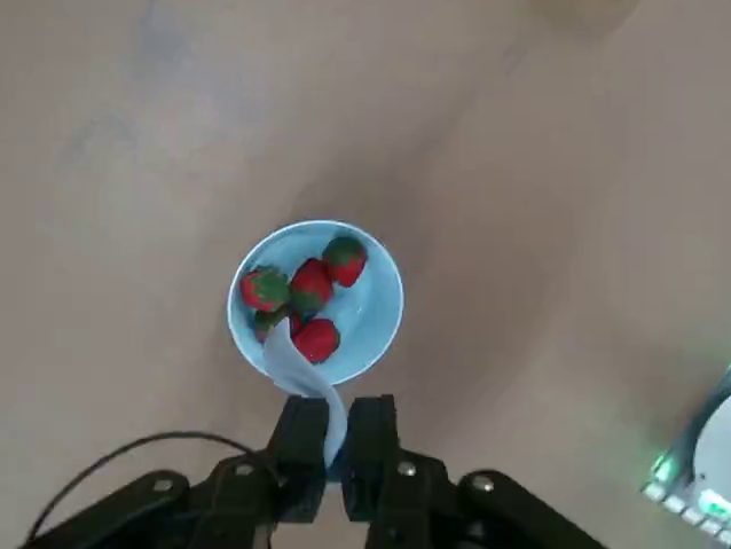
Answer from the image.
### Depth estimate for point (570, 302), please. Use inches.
16.0

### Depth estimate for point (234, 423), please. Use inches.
14.0

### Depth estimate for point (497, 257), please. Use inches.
14.9

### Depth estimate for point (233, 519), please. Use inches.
3.3

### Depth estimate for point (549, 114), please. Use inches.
14.2

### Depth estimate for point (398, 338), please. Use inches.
14.7

